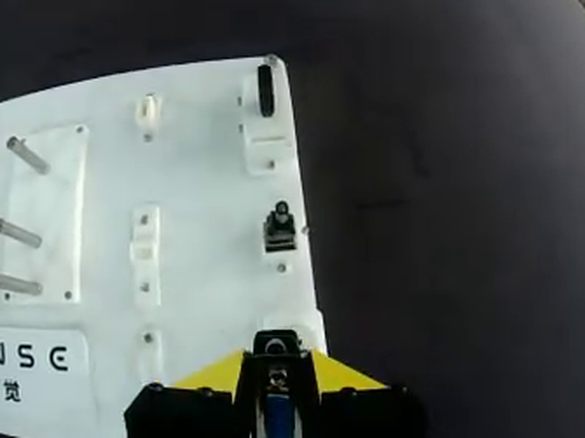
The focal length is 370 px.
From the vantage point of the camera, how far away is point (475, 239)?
0.747 ft

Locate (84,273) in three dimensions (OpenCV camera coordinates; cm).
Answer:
(-12.5, 3.2, 19.6)

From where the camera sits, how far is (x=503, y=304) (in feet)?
0.711

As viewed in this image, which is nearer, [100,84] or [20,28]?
[100,84]

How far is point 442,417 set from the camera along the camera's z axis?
0.636ft

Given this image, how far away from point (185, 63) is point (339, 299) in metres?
0.198

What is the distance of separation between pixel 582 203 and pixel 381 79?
0.203 m

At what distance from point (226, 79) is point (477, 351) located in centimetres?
24.8

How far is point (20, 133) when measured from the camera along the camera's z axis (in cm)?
21.8

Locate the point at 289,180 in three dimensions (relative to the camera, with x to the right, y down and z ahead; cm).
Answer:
(-0.2, -2.3, 22.0)

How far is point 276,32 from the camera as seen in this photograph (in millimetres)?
264

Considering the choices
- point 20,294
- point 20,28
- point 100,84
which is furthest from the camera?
point 20,28

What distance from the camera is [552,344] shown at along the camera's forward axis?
0.210 meters

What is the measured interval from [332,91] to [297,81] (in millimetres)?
26

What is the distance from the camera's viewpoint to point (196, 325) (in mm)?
195

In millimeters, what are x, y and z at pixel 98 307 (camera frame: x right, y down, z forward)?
(-114, 52, 192)

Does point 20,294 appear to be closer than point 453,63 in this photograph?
Yes

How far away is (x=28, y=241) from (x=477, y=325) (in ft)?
0.933

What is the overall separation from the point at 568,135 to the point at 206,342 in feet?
1.115

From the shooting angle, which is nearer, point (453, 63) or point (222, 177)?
point (222, 177)

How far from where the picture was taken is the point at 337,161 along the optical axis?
23.6 centimetres

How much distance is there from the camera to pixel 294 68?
0.835 ft

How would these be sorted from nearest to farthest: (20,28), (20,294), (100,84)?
(20,294), (100,84), (20,28)
